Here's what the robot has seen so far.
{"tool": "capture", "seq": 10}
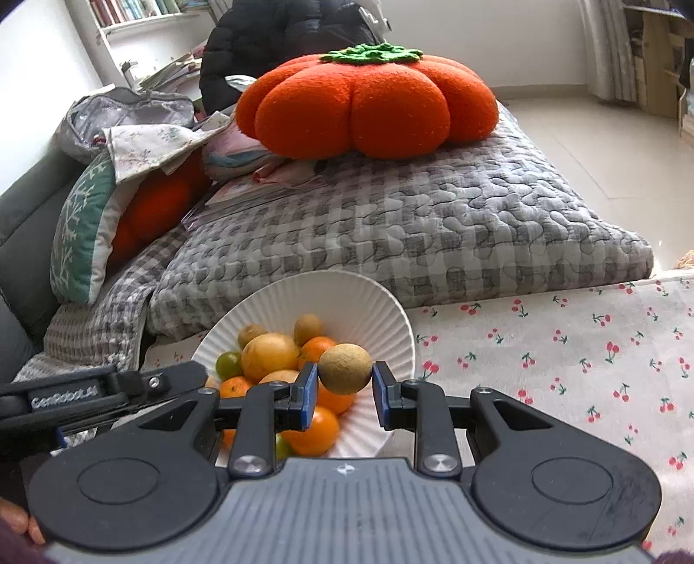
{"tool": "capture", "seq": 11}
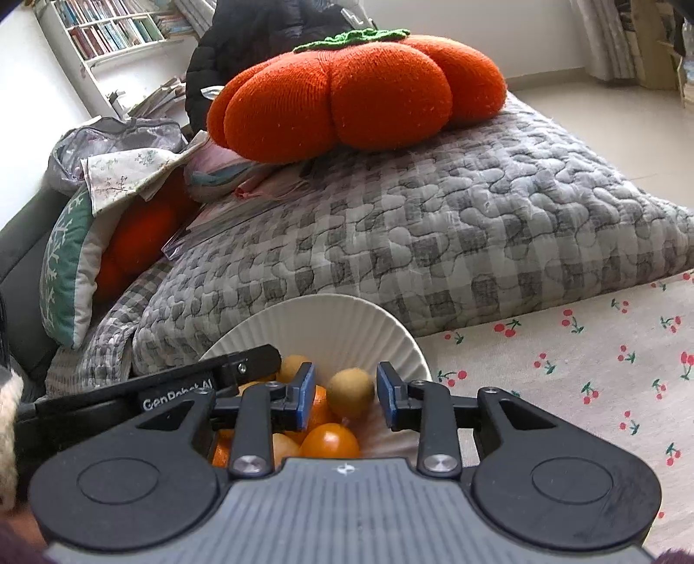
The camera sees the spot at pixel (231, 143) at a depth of thirty centimetres.
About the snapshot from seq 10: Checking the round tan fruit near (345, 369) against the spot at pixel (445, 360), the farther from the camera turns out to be the spot at pixel (445, 360).
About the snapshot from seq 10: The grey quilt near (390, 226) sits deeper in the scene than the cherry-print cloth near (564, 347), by eight centimetres.
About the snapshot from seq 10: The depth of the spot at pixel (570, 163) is ninety-nine centimetres.
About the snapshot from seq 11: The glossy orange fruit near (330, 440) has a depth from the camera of fourteen centimetres.
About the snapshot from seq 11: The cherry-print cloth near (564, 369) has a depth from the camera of fifteen centimetres.
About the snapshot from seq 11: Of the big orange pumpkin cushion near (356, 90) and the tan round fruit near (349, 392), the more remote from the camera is the big orange pumpkin cushion.
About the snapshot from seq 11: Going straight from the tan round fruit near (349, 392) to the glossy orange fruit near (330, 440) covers three centimetres.
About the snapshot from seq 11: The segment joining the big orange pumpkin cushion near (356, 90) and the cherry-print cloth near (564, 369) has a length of twenty-six centimetres.
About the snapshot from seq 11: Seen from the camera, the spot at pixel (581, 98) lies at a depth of one hundred fifteen centimetres.
